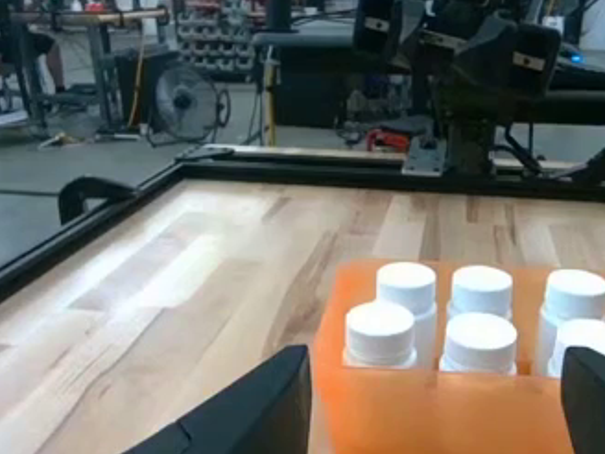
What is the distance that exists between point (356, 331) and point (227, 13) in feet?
11.282

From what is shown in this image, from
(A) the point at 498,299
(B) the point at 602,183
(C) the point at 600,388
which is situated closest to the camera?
(C) the point at 600,388

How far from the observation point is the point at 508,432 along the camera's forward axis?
0.274 metres

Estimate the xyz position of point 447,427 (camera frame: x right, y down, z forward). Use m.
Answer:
(0.071, 0.098, 0.280)

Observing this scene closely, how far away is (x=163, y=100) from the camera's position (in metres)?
3.521

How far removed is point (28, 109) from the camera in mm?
3788

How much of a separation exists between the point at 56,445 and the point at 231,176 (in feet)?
1.392

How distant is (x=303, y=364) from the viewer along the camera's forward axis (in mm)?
96

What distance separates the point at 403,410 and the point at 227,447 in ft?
0.760

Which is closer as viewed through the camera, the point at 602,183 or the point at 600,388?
the point at 600,388

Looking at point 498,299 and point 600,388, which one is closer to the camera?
point 600,388

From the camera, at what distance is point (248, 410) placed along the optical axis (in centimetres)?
7.8

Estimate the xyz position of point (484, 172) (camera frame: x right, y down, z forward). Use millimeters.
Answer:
(211, -63, 676)

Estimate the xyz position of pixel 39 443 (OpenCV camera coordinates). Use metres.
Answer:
(-0.142, 0.119, 0.340)

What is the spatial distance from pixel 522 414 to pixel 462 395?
0.031 metres

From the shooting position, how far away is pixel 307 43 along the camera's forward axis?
105.1 cm

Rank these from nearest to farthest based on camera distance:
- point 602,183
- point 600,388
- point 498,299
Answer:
point 600,388, point 498,299, point 602,183

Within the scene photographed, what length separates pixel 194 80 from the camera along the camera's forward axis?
3473mm

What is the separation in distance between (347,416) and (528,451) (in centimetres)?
9.1

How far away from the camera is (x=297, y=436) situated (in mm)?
92

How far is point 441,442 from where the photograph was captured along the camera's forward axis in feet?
0.935

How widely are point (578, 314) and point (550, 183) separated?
1.229ft
